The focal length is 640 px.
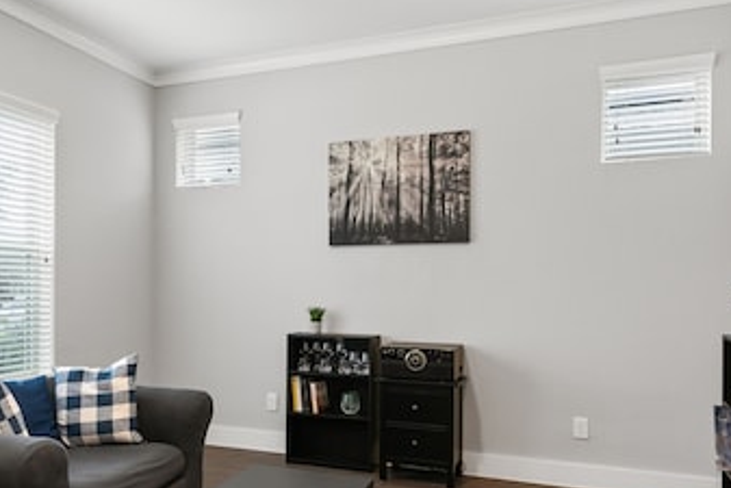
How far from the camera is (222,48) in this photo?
15.6 ft

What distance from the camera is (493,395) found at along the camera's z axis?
14.0 feet

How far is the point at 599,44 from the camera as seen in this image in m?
4.19

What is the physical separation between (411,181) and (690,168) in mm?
1679

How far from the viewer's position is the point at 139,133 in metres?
5.03

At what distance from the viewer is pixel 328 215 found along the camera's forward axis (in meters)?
4.70

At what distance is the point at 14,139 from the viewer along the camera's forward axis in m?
3.85

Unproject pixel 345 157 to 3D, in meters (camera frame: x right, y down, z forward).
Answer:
(-0.16, -0.62, 4.66)

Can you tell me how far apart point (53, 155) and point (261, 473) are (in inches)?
106

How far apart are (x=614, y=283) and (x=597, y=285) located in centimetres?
10

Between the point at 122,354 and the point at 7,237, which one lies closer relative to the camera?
the point at 7,237

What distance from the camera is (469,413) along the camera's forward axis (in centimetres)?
430

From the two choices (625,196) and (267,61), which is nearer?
(625,196)

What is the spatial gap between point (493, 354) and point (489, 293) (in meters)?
0.40

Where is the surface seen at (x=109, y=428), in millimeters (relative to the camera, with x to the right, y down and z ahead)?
(-1271, 914, 3029)

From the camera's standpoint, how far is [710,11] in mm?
4018

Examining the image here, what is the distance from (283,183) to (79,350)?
6.22ft

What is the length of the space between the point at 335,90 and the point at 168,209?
167cm

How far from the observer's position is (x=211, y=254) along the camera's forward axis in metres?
5.00

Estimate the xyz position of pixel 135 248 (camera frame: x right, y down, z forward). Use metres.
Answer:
(-1.84, 0.04, 4.95)

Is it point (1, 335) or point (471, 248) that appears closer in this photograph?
point (1, 335)
